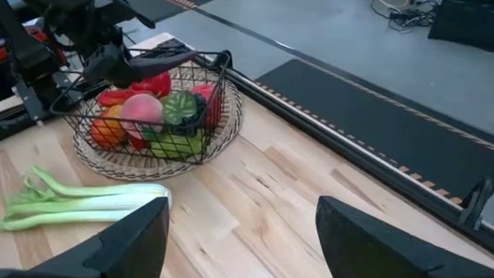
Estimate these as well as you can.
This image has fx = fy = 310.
**State the distance between the gripper fingertips and the basket at pixel (173, 138). No need to be exact. Answer in a sentence.**
Measured at the fingertips, my distance to the basket at pixel (173, 138) is 16 inches.

